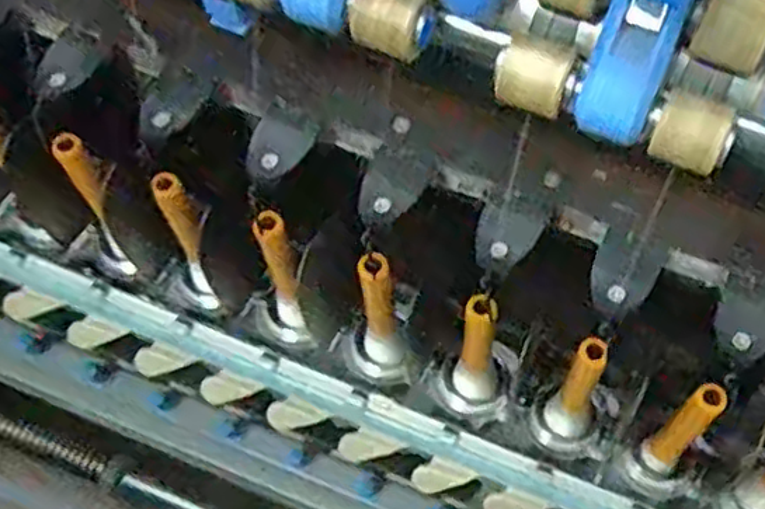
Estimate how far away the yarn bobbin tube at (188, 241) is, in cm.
57.9
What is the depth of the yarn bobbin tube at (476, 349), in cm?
55.1
